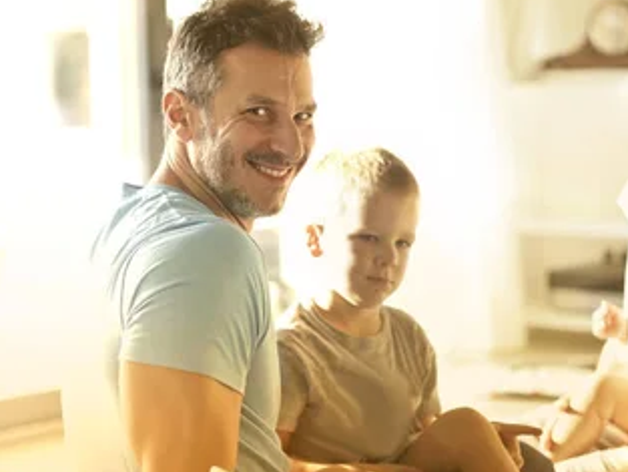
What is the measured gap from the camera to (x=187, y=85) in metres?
1.80

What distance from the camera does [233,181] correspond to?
1.75 metres

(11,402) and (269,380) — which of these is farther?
(11,402)

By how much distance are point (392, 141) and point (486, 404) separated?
29.0 inches

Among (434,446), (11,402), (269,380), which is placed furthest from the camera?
(11,402)

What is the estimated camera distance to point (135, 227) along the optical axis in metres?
1.58

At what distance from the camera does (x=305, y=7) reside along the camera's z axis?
357 centimetres

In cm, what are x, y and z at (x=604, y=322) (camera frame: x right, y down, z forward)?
(57, 17, 270)

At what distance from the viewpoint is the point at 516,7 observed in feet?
11.4

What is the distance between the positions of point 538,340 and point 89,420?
198 centimetres

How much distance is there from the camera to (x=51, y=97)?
3.13m

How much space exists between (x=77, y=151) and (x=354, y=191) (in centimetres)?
116

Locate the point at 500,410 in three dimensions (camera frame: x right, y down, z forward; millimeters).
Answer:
(442, 414, 3275)

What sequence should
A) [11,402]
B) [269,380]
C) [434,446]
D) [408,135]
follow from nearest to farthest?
[269,380]
[434,446]
[11,402]
[408,135]

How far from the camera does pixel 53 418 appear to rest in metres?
3.09

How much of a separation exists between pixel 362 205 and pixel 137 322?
0.77m

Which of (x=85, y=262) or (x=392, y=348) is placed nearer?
(x=392, y=348)

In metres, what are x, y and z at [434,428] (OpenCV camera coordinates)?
(0.18, 0.30, 2.11)

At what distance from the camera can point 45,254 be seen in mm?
3134

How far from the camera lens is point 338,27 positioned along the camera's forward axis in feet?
11.8

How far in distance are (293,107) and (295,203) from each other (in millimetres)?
1632

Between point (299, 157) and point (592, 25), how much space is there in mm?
1754
